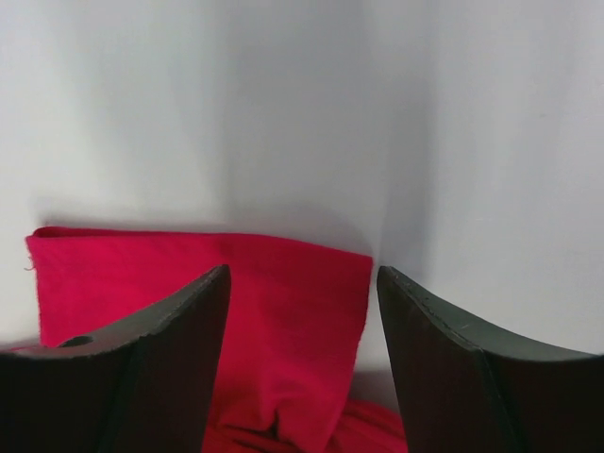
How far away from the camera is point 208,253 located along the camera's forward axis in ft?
0.533

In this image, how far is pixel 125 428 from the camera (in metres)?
0.067

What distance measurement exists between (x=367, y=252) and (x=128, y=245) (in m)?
0.109

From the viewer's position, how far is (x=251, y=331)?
0.167 meters

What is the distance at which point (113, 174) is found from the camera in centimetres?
16.8

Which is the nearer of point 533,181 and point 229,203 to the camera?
point 533,181

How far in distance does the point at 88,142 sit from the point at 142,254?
0.185ft

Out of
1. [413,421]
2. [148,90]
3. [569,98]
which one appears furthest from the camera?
[148,90]

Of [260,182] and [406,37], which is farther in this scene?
[260,182]

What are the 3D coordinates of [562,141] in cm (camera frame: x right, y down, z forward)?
(9.0, -3.1, 12.8)

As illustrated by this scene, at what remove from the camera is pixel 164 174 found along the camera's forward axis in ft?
0.535

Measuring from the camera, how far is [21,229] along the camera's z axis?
192 mm

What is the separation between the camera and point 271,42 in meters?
0.136

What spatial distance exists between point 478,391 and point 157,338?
0.062m

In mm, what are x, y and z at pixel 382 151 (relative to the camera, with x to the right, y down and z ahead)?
(29, -30, 141)

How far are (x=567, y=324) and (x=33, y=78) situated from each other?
25.0 cm

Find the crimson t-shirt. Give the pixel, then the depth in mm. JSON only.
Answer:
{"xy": [283, 312], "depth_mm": 161}

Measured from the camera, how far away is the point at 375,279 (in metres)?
0.155
